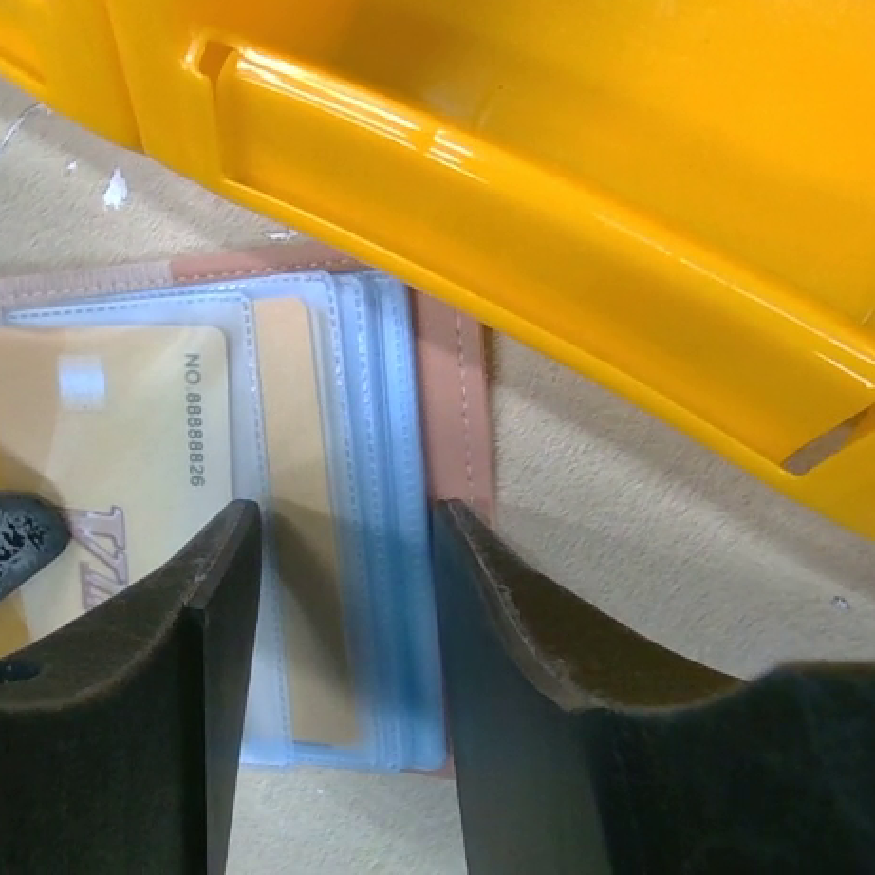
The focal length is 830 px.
Say how far the tool tip is from the beige card at pixel (297, 462). -> Roughly 1.4 centimeters.
Compute the depth of the yellow card at pixel (86, 409) in camera coordinates. -> Roughly 16.1 centimeters.
left shift needed to align gripper with the yellow card at pixel (86, 409)? -> Yes.
